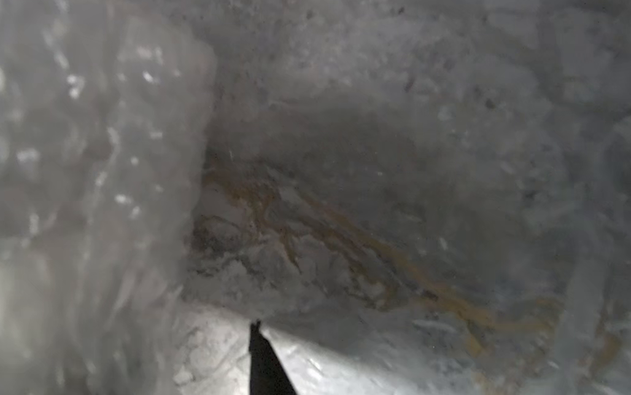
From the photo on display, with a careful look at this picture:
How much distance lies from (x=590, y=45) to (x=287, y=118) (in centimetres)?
7.3

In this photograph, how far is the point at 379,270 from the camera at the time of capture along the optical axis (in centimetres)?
12.3

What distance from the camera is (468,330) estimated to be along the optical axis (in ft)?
0.41

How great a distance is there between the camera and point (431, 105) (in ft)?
0.38

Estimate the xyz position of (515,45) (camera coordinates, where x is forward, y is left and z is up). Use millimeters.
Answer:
(115, -48, 36)

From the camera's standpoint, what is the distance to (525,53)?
0.12 m

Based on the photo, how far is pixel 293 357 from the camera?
126 millimetres

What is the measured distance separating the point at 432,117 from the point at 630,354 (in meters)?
0.07

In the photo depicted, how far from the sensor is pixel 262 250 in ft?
0.40

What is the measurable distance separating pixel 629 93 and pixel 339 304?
84mm

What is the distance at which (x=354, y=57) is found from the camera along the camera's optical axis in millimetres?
114

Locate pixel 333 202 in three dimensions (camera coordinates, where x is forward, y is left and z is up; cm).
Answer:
(12.0, -0.4, -0.1)

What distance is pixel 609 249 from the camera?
12.3cm

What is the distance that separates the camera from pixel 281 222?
0.12 meters

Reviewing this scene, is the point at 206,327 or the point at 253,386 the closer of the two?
the point at 253,386

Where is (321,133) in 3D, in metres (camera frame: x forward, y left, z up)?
(0.117, -0.001, 0.017)

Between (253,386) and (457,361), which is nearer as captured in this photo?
(253,386)

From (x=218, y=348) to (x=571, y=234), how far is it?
95 mm

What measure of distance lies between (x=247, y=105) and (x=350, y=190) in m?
0.04

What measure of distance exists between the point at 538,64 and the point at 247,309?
0.10 meters
